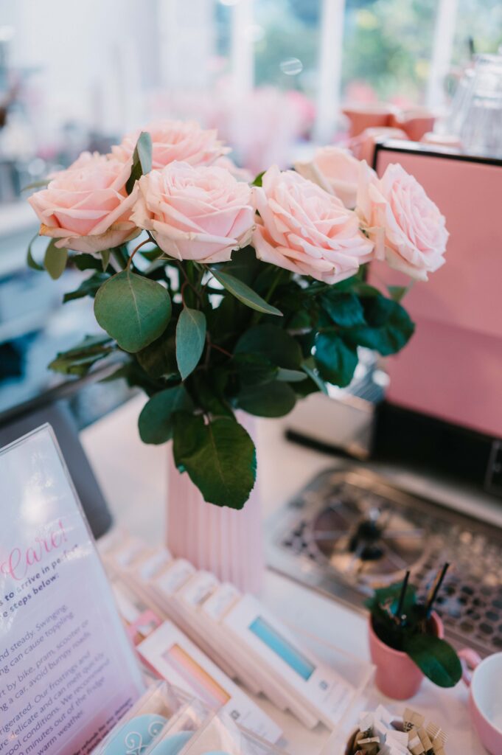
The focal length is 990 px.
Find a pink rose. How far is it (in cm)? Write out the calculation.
Position in the image: (307, 228)
Endpoints: (255, 188), (356, 270)
Apparent size = √((356 − 255)² + (270 − 188)²) = 130 px
True size ≈ 9.0 cm
Depth = focal length × true size ÷ apparent size = 990 × 9.0 ÷ 130 = 68.5 cm
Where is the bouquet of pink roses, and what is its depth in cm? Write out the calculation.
Position in the image: (230, 281)
Endpoints: (31, 265), (441, 262)
Apparent size = √((441 − 31)² + (265 − 262)²) = 410 px
True size ≈ 30.1 cm
Depth = focal length × true size ÷ apparent size = 990 × 30.1 ÷ 410 = 72.7 cm
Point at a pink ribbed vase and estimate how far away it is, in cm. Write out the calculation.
Position in the image: (217, 529)
Endpoints: (169, 447), (251, 592)
Apparent size = √((251 − 169)² + (592 − 447)²) = 167 px
True size ≈ 14.2 cm
Depth = focal length × true size ÷ apparent size = 990 × 14.2 ÷ 167 = 84.2 cm
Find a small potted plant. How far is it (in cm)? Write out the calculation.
Position in the image: (410, 641)
Endpoints: (396, 584), (417, 691)
Apparent size = √((417 − 396)² + (691 − 584)²) = 109 px
True size ≈ 8.6 cm
Depth = focal length × true size ÷ apparent size = 990 × 8.6 ÷ 109 = 78.1 cm
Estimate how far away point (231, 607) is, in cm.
80.9
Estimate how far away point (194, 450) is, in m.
0.74
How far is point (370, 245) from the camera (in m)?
0.70
